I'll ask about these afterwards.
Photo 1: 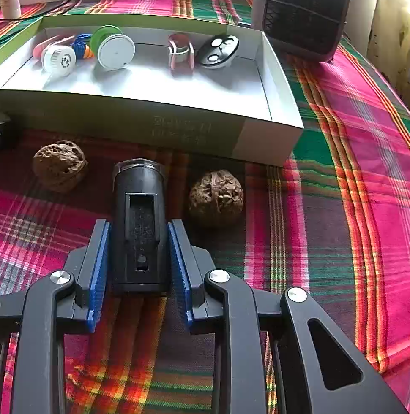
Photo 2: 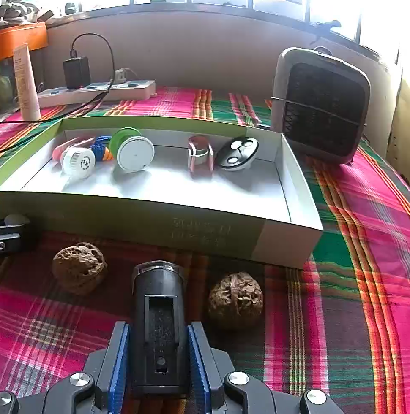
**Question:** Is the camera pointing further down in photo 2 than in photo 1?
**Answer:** No

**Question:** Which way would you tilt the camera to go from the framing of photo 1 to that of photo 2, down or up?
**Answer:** Up

